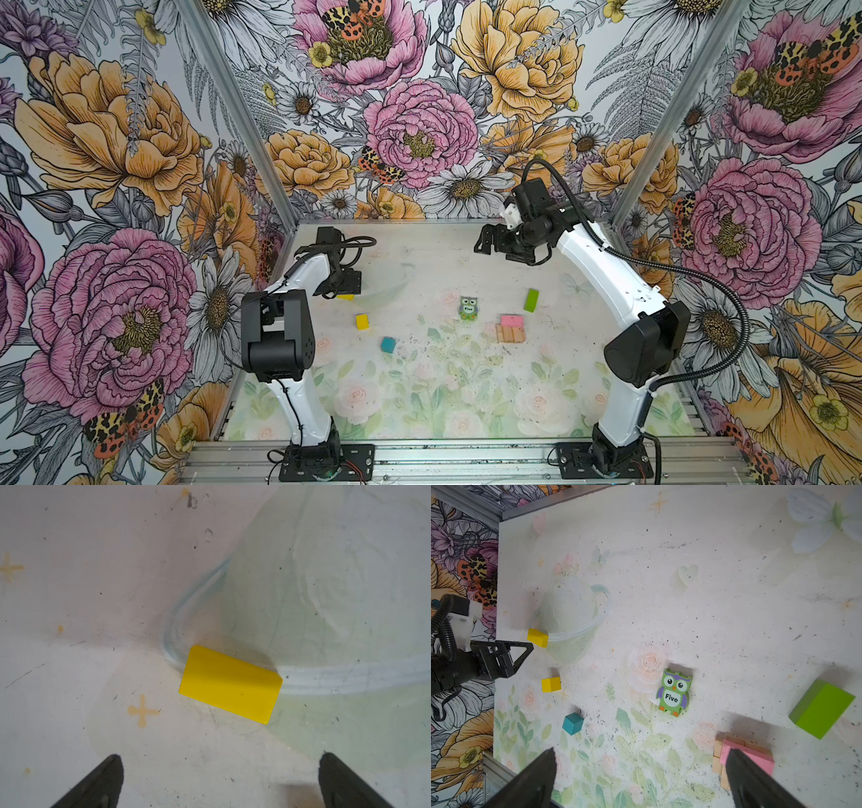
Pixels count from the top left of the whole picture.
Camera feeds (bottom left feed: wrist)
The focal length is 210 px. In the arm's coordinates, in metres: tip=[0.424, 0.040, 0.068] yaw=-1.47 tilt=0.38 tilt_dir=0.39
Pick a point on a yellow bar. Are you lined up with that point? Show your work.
Yellow bar: at (230, 684)
Going straight down, the gripper lands at: (229, 715)
Gap right in the image ~ 0.002 m
Gap up in the image ~ 0.025 m
Image right, in the arm's axes = (cos(yaw), sin(yaw)) = (cos(-1.47), sin(-1.47)) = (0.101, -0.995)
Image up, in the arm's axes = (-sin(yaw), cos(yaw)) = (0.995, 0.101)
Move = gap right * image right + gap up * image up = 0.002 * (0.101, -0.995) + 0.025 * (0.995, 0.101) = (0.025, 0.001) m
Target = tip + move = (0.424, 0.040) + (0.025, 0.001) = (0.449, 0.041) m
Length of the move = sqrt(0.025**2 + 0.001**2) = 0.025 m
Lined up (within 0.02 m)? 0.025 >= 0.02, so no
